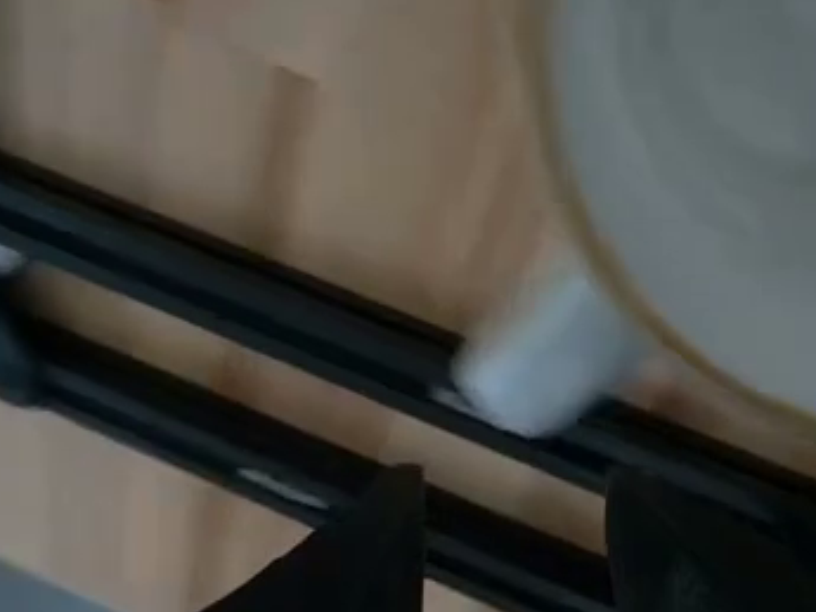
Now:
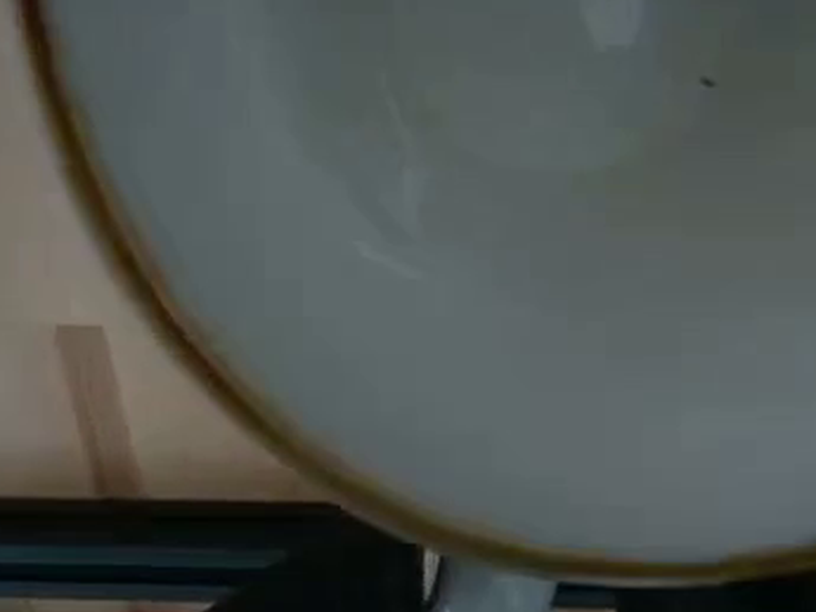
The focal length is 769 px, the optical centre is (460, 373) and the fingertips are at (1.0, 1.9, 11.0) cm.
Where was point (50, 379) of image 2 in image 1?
[252, 116]
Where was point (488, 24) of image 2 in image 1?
out of view
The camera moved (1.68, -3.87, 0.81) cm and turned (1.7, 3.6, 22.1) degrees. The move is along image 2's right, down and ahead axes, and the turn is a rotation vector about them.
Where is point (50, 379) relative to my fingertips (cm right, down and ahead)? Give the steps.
In image 1: (252, 116)
Lens distortion: small
Corrected for the turn = (252, 116) rotated by (-1.7, -3.6, -22.1) degrees = (123, 242)
Disparity in y = 242 - 379 = -137 px
Pixels from centre = 242 - 373 = -131 px
Depth = (focal length * move down - pixels from centre * move ahead) / disparity = (769 * (-3.87) - (-131) * 0.81) / (-137) = (-2976.03 - (-106.11)) / (-137) = -2869.92 / (-137) = 20.9 cm
Right of the camera = (x - centre x) * depth / focal length = (50 - 460) * 20.9 / 769 = -11.1 cm
Down from the camera = (y - centre y) * depth / focal length = (379 - 373) * 20.9 / 769 = 0.2 cm
From the fingertips = (right, down, depth) - fingertips = (-11.1, 0.2, 20.9) - (1.0, 1.9, 11.0) = (-12.1, -1.7, 9.9) cm
Between the fingers? no
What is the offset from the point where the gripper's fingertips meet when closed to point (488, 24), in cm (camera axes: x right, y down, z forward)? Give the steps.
In image 1: out of view, so can't triangulate
Depth by eye ≈ 15.8 cm
Right of the camera = (x - centre x) * depth / focal length = (488 - 460) * 15.8 / 769 = 0.6 cm
Down from the camera = (y - centre y) * depth / focal length = (24 - 373) * 15.8 / 769 = -7.2 cm
From the fingertips = (right, down, depth) - fingertips = (0.6, -7.2, 15.8) - (1.0, 1.9, 11.0) = (-0.4, -9.1, 4.8) cm
Between the fingers? no
